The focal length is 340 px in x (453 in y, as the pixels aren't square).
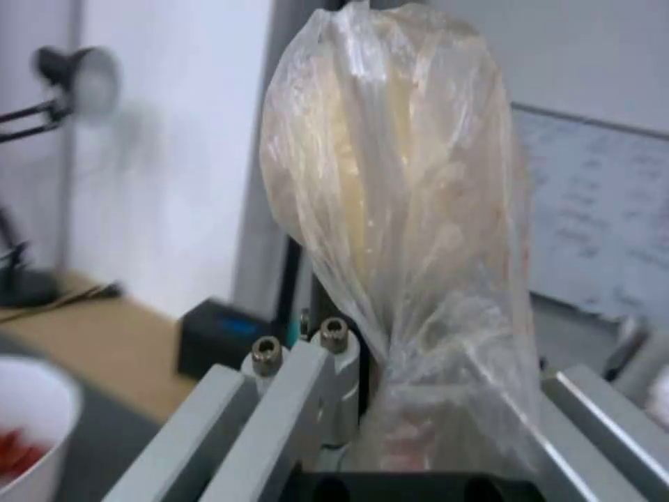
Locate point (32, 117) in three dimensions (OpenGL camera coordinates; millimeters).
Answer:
(-697, 237, -774)

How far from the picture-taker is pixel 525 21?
239.5 centimetres

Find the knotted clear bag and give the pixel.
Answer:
[396, 210]

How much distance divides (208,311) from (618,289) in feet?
9.517

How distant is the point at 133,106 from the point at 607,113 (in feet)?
9.364

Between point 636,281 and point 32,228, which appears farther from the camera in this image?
point 636,281

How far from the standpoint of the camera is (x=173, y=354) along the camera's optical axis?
77.4 cm

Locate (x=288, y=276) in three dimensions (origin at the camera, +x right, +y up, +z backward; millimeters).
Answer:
(-130, -46, -936)

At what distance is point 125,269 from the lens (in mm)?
926

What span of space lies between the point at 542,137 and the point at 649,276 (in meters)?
1.049

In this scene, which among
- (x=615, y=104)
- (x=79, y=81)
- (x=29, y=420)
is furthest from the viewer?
(x=615, y=104)

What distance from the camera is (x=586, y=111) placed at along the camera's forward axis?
7.745ft

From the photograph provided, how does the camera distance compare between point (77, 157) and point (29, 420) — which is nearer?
point (29, 420)

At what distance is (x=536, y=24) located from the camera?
2378mm

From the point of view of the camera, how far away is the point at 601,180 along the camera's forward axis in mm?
2407

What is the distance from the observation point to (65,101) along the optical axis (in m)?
0.712

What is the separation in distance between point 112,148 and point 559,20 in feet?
9.143

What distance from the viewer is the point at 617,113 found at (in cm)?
231.5
